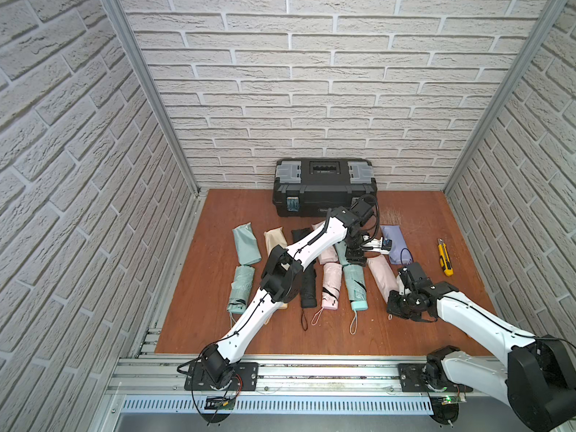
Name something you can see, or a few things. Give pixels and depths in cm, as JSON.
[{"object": "mint green sleeved umbrella", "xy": [355, 285], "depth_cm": 90.3}, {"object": "aluminium mounting rail", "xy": [276, 377], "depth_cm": 76.7}]
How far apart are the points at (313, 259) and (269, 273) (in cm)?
11.7
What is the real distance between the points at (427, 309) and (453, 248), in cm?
50.2
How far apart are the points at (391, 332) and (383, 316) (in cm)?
5.1
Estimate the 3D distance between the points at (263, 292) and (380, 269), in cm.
46.5
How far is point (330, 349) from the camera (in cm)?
80.6
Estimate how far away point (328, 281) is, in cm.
90.6
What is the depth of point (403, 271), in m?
0.727
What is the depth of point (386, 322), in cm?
85.8
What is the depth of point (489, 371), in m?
0.527
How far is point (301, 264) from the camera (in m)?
0.618
